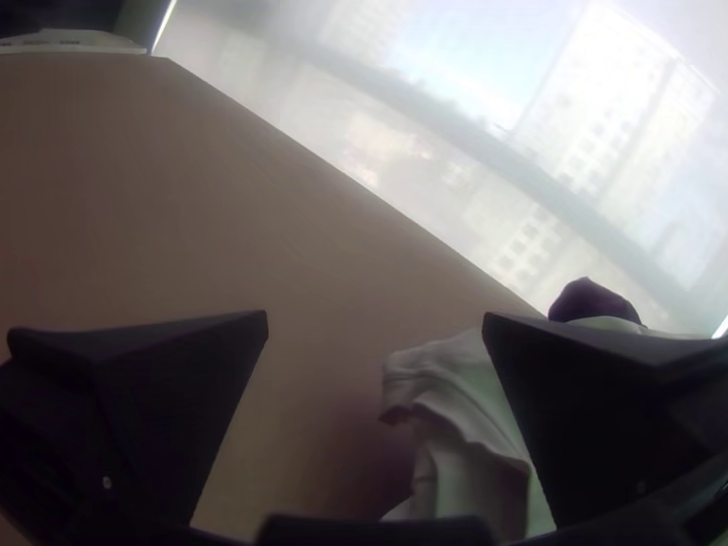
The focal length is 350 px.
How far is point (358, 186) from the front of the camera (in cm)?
56.4

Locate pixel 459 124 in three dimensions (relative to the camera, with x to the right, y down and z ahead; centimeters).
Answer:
(18.3, -28.1, 60.4)

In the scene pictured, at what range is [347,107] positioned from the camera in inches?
26.92

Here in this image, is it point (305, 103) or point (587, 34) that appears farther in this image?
point (305, 103)

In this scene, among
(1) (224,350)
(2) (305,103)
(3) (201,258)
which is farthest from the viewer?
(2) (305,103)

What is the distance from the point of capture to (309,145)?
0.723 meters

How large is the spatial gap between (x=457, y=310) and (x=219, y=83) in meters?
0.874

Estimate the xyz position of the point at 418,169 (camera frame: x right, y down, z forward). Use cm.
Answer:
(10.8, -20.6, 66.6)

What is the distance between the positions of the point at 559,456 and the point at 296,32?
0.886 m

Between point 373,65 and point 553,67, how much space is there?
0.368 metres

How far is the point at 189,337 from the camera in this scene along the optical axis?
0.068 m

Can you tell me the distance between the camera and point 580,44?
0.447 metres

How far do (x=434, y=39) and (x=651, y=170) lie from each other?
502 millimetres

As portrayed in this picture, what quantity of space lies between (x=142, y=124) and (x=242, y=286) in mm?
314

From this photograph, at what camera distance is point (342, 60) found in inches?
25.64

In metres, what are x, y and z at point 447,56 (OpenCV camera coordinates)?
(0.160, -0.416, 0.562)

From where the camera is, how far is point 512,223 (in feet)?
2.054

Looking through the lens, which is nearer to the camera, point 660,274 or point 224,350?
point 224,350

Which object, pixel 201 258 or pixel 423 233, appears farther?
pixel 423 233

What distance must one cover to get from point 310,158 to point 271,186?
16.8 centimetres

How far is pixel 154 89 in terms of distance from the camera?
48.9 cm

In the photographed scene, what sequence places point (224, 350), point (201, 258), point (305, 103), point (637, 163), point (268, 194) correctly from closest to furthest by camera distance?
point (224, 350), point (201, 258), point (268, 194), point (637, 163), point (305, 103)

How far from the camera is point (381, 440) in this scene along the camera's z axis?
219 mm
